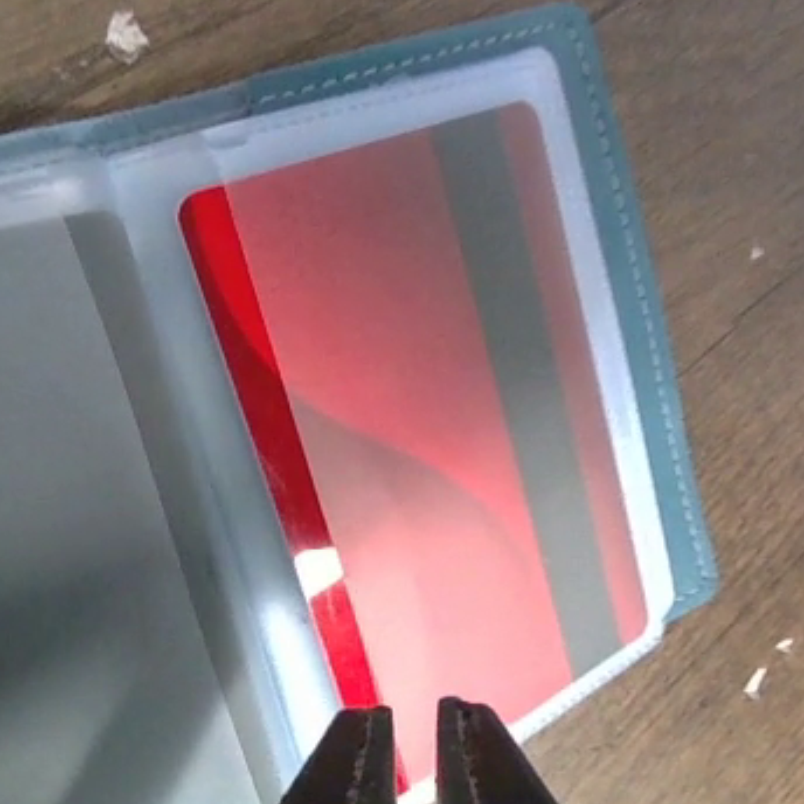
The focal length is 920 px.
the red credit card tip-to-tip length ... 8 centimetres
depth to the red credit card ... 12 centimetres
